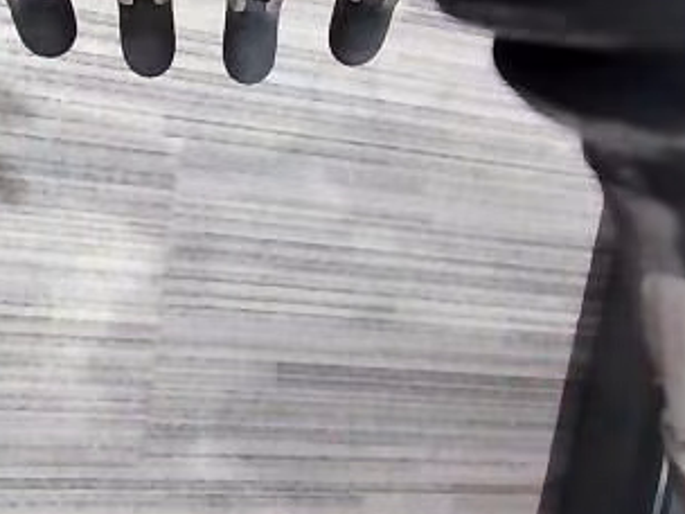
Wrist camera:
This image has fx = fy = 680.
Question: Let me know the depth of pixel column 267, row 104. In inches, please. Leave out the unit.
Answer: 23.2

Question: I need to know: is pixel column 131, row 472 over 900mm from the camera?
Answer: No

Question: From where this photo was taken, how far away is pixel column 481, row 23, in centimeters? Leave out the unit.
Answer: 7.9

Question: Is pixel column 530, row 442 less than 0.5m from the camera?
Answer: No

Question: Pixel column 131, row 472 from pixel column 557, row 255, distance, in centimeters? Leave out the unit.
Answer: 46.6

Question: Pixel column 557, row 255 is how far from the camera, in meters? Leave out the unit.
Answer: 0.742

